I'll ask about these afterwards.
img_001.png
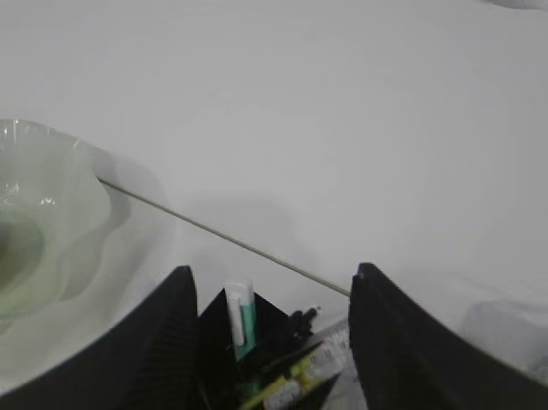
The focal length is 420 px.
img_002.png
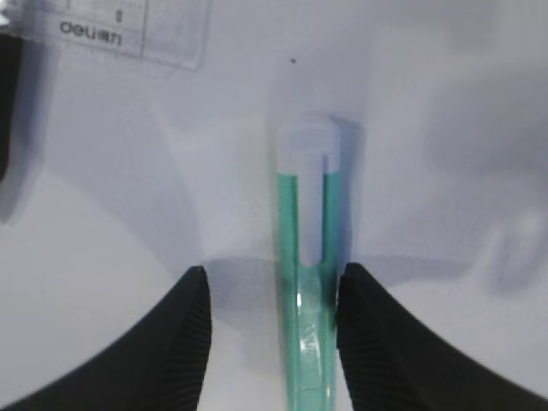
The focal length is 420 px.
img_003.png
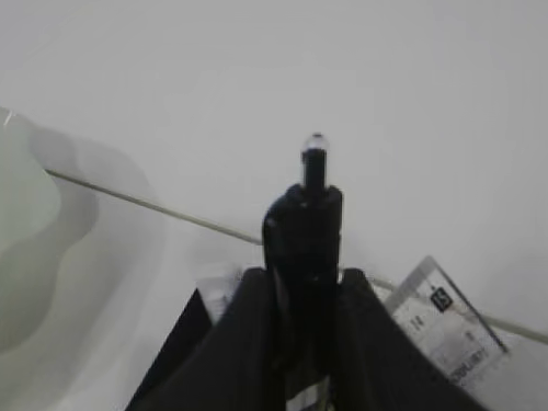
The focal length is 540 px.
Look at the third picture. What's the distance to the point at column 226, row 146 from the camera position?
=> Roughly 0.366 m.
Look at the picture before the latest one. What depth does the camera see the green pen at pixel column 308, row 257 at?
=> Roughly 0.110 m.
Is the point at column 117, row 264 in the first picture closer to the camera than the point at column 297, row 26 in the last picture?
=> Yes.
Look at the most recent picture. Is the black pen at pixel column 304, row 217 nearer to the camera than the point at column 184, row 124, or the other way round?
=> The black pen at pixel column 304, row 217.
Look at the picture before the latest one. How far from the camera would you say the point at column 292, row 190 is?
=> Roughly 0.105 m.
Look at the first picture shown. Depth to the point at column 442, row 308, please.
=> Roughly 0.335 m.
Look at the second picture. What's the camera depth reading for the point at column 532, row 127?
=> Roughly 0.109 m.
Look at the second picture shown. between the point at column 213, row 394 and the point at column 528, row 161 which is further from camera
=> The point at column 213, row 394.
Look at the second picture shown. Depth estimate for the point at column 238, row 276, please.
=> Roughly 0.125 m.
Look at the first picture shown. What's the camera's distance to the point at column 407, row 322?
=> Roughly 0.086 m.
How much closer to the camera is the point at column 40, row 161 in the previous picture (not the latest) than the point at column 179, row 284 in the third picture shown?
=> 0.189 m.
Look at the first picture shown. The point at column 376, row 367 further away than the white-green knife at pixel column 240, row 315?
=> No.
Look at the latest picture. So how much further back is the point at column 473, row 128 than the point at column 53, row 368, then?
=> Roughly 0.079 m.
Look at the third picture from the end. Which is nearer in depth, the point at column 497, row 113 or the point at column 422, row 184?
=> The point at column 422, row 184.
